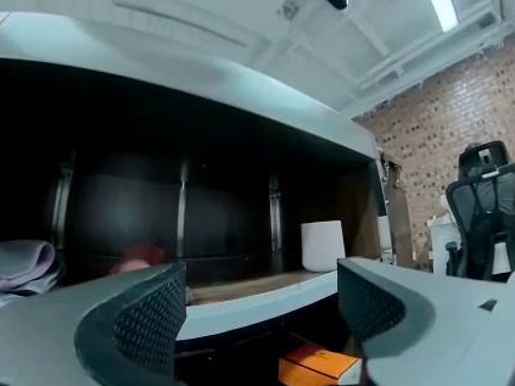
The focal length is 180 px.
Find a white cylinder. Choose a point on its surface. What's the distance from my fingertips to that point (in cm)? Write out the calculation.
Where the fingertips would meet: pixel (278, 255), depth ≈ 11.0 cm
White cylinder: pixel (324, 247), depth ≈ 31.4 cm
Forward = object depth − fingertip depth = 31.4 − 11.0 = 20.4 cm
Right of the fingertips ≈ 9.9 cm
Down from the fingertips ≈ 8.8 cm
Straight-line distance = √(forward² + right² + down²) = √(20.4² + 9.9² + 8.8²) = 24.3 cm
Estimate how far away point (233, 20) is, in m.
1.427
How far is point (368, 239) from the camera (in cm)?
40.4
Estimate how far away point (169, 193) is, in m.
0.546
